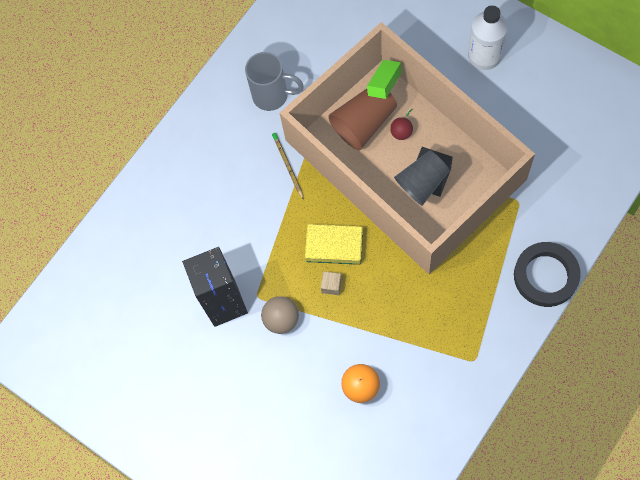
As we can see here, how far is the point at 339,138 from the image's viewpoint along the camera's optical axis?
2011 millimetres

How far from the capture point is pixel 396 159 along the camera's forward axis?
6.526 ft

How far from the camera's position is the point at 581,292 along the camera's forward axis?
8.275ft

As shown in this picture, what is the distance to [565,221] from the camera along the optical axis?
1.932 meters

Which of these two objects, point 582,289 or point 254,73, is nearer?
point 254,73

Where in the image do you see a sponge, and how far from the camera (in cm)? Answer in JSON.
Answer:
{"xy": [334, 244], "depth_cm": 191.5}

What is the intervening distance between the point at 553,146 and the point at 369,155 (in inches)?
13.59

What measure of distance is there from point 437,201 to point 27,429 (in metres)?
1.178

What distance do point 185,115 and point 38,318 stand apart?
1.563 feet

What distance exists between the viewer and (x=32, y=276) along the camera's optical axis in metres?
2.623

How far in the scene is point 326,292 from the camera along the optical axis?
1.905 m

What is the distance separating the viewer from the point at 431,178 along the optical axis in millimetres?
1858

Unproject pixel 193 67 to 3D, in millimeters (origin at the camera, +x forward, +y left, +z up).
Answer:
(2788, 334, 455)

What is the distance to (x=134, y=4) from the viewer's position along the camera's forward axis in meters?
2.863

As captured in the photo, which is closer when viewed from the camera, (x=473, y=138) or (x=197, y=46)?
(x=473, y=138)

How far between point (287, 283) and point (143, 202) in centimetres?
32.1

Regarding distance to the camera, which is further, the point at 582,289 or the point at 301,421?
the point at 582,289

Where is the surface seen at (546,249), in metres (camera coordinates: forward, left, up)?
(1.891, -0.405, -0.017)

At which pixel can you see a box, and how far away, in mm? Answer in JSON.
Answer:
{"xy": [215, 286], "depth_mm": 1724}
